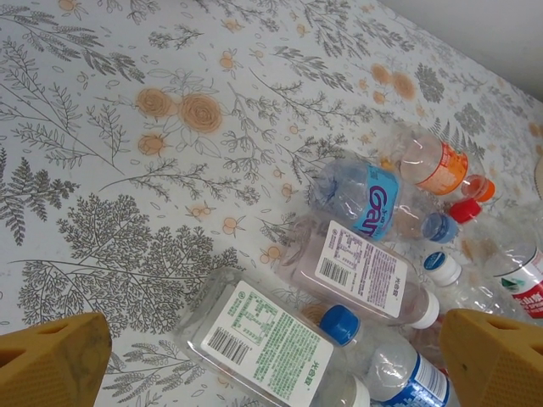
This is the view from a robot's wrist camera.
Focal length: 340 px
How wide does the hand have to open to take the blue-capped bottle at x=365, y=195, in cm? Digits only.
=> 6.2
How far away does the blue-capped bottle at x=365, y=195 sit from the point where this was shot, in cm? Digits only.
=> 29.6
